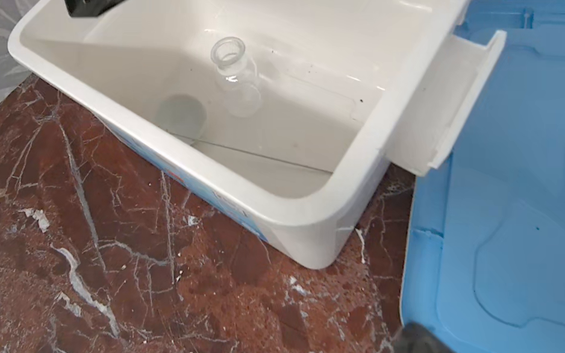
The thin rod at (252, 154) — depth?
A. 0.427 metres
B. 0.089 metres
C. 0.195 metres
A. 0.427 metres
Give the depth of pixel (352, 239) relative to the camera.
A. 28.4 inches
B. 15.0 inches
B. 15.0 inches
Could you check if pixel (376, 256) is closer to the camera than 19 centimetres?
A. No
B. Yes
A. No
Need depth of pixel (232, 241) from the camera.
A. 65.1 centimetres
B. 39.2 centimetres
B. 39.2 centimetres
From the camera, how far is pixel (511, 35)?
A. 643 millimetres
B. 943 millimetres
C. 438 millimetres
C. 438 millimetres
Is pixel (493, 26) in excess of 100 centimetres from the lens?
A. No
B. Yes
A. No
